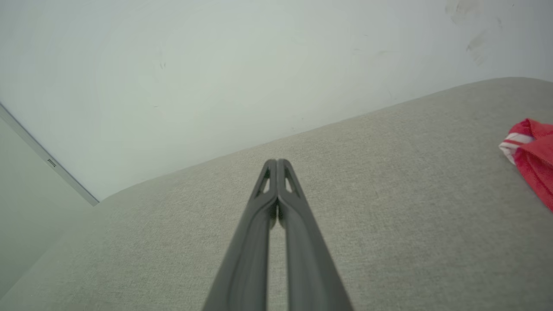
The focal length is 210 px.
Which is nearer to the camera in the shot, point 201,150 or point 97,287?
point 97,287

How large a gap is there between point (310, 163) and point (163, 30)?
0.523 m

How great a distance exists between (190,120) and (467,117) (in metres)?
0.654

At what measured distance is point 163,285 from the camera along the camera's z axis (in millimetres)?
241

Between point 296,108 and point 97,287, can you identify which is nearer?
point 97,287

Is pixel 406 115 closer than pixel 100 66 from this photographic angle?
Yes

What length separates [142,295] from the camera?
24.2 centimetres

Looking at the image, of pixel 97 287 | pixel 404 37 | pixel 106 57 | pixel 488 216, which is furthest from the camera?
pixel 106 57

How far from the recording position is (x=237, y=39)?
0.523 meters

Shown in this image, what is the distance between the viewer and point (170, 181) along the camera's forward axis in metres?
0.512

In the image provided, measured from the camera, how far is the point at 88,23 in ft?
1.796

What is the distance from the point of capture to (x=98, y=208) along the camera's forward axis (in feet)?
1.861

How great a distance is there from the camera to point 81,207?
880mm

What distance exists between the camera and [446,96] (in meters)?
0.360

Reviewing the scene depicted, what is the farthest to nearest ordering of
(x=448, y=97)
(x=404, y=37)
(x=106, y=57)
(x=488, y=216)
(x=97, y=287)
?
1. (x=106, y=57)
2. (x=404, y=37)
3. (x=448, y=97)
4. (x=97, y=287)
5. (x=488, y=216)

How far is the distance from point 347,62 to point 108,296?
62.6 cm

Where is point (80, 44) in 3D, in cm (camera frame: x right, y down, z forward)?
(-56.3, -31.5, 57.8)

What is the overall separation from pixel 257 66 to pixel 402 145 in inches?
16.04

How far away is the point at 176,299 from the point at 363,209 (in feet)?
0.730

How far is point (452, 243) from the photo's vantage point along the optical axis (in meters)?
0.165

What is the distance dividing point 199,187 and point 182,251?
147 millimetres

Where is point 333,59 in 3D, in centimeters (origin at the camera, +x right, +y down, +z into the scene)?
(14.2, -23.3, 51.8)

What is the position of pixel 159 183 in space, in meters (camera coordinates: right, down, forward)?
(-0.293, 0.077, 0.528)
